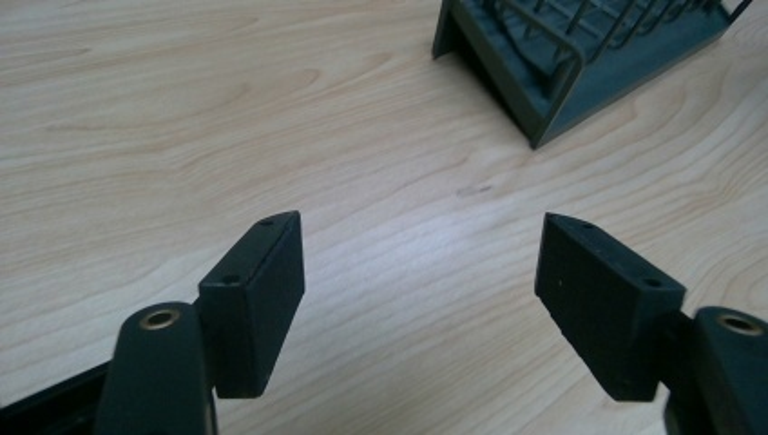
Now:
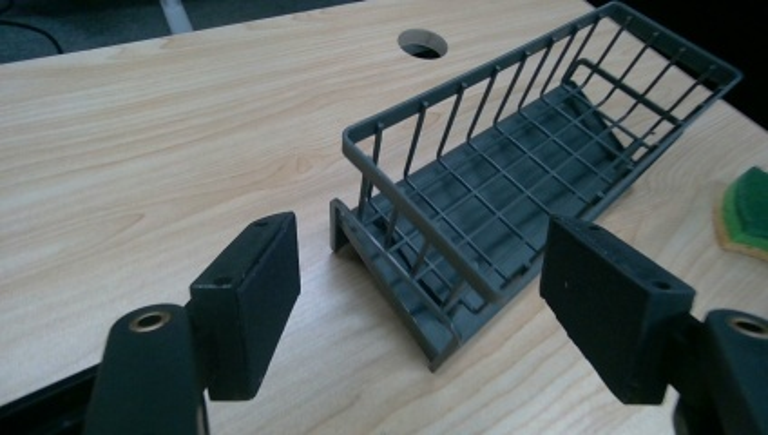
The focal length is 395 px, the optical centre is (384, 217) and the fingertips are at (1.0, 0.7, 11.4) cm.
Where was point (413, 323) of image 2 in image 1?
[519, 96]
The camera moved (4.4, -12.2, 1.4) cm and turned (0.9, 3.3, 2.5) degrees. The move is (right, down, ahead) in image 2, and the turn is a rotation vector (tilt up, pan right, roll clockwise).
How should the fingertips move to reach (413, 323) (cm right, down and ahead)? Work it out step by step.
Match in image 1: (519, 96)
Lens distortion: small
Without the rotation = (519, 96) rotated by (-0.9, -3.3, -2.5) degrees = (488, 100)
Shift in y = 100 - 323 = -223 px
Pixels from centre = 100 - 217 = -117 px
Depth = (focal length · move down - pixels from centre · move ahead) / shift = (395 · (-12.2) - (-117) · 1.4) / (-223) = (-4819 - (-163.8)) / (-223) = -4655.2 / (-223) = 20.9 cm
Right of the camera = (x - centre x) · depth / focal length = (413 - 384) · 20.9 / 395 = 1.5 cm
Down from the camera = (y - centre y) · depth / focal length = (323 - 217) · 20.9 / 395 = 5.6 cm
Offset = (right, down, depth) - fingertips = (1.5, 5.6, 20.9) - (1.0, 0.7, 11.4) = (0.5, 4.9, 9.5) cm
If I closed now, would that point be between the fingertips? no
